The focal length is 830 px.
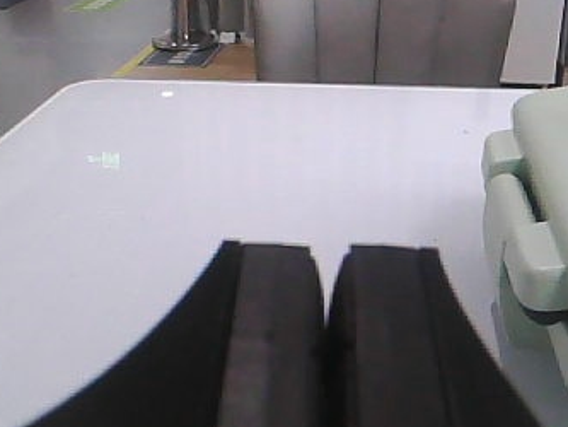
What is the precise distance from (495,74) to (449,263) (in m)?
1.000

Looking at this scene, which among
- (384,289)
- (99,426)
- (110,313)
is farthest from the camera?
(110,313)

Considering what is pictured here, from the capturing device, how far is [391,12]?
158.9 cm

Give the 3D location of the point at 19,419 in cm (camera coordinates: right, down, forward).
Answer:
(-12.7, 9.7, 42.9)

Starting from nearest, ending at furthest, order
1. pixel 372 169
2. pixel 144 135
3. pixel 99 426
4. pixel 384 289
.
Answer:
pixel 99 426 → pixel 384 289 → pixel 372 169 → pixel 144 135

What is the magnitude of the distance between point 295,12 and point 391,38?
0.652 feet

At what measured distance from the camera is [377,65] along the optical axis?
163.7cm

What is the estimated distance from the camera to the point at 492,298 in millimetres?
515

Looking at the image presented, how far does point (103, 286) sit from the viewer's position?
0.543m

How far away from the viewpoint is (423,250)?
11.3 centimetres

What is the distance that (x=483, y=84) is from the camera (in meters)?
1.487

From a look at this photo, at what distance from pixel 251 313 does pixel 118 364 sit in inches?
0.70

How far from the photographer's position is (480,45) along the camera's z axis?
4.852 ft

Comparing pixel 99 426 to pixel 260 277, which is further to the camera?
pixel 260 277

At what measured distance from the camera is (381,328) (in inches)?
3.72

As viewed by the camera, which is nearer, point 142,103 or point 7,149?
point 7,149

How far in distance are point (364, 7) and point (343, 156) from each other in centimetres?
92.7

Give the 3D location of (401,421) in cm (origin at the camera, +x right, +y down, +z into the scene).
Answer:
(1.1, 1.9, 8.1)

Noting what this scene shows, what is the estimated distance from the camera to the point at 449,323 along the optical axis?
96mm

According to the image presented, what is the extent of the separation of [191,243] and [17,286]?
0.116 meters

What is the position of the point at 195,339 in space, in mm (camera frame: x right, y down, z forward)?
(-9, 13, 92)

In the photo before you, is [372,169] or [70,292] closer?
[70,292]
